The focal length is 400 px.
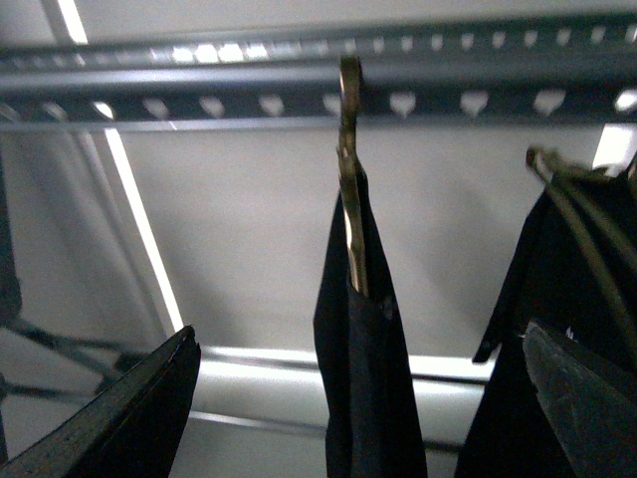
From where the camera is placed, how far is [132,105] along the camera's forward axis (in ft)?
1.076

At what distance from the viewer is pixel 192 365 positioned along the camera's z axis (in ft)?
0.310

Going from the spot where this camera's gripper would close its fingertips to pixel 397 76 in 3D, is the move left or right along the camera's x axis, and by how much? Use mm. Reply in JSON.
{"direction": "right", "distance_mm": 45}

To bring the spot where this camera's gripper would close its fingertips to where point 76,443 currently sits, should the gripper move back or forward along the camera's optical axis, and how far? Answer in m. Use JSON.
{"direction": "back", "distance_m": 0.037}

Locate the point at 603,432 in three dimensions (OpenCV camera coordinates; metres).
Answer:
(0.055, 0.036, 0.076)

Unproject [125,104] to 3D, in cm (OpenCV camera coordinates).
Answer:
(-16.1, -11.7, 32.8)

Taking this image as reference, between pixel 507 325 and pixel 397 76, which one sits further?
pixel 507 325

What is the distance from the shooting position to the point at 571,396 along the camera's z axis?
3.29 inches

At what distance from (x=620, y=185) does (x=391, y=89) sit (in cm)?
28.1

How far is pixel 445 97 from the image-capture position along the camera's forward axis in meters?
0.274

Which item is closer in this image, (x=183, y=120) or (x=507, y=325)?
(x=183, y=120)

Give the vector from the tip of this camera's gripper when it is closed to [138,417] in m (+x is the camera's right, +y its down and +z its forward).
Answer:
(-0.042, 0.010, -0.026)

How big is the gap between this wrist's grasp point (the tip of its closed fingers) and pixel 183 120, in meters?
0.291

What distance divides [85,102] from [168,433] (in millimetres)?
341

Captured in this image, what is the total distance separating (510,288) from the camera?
2.062 ft

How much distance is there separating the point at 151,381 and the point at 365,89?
0.808 ft

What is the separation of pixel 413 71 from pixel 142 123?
231 millimetres

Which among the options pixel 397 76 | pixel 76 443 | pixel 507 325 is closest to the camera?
pixel 76 443

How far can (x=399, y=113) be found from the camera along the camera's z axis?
290mm

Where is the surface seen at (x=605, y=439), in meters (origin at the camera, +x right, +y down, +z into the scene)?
(0.055, 0.038, 0.075)

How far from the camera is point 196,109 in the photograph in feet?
1.052

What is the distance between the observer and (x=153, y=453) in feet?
0.268

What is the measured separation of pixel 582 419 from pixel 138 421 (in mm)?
89

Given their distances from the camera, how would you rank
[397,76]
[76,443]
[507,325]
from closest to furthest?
[76,443] → [397,76] → [507,325]

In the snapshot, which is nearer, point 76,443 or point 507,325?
point 76,443

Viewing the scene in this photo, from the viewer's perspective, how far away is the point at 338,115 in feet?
0.995
